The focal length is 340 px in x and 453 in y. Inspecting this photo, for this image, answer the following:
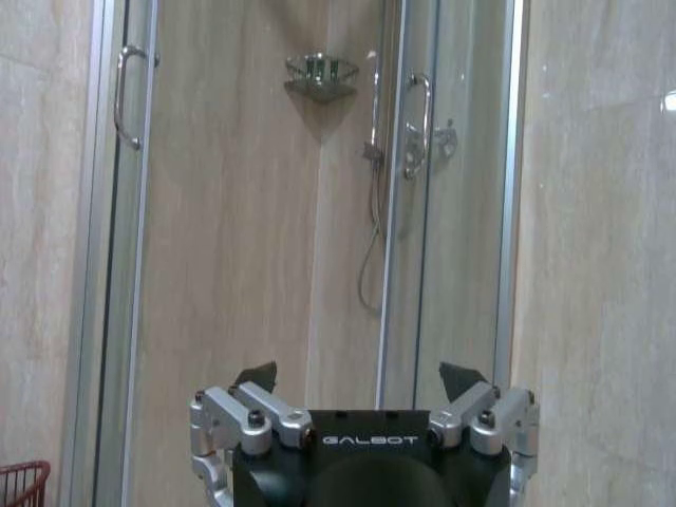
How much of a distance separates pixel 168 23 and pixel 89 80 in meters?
0.26

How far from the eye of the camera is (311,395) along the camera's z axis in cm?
152.6

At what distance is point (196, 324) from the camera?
1.24 meters

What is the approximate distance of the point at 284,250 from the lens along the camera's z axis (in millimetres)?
1465

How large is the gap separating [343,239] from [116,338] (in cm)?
88.0

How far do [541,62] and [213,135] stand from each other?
1048 millimetres

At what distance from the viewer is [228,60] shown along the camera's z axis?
1.28 m

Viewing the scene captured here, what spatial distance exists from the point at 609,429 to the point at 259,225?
1.18 m

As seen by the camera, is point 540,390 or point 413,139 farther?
point 540,390

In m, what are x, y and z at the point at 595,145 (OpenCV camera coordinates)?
(0.599, -0.195, 0.795)

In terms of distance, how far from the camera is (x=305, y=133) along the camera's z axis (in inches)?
59.59

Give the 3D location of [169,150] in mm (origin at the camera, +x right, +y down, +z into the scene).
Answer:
(-564, -267, 1153)

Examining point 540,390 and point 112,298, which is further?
point 540,390

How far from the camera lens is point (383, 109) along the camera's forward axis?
129.0 centimetres

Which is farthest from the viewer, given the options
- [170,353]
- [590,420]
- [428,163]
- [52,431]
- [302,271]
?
[302,271]

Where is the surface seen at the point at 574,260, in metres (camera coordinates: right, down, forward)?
(0.558, 0.006, 0.807)

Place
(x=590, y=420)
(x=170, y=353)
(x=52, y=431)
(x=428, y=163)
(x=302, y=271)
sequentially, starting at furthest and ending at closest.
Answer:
(x=302, y=271) > (x=170, y=353) > (x=52, y=431) > (x=590, y=420) > (x=428, y=163)

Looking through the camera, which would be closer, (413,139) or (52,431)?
(413,139)

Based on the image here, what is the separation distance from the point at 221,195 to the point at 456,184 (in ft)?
2.72

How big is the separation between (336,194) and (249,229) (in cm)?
38.0

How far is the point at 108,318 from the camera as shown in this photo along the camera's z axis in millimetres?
714

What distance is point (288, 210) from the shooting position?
4.825 feet

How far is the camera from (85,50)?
1002mm
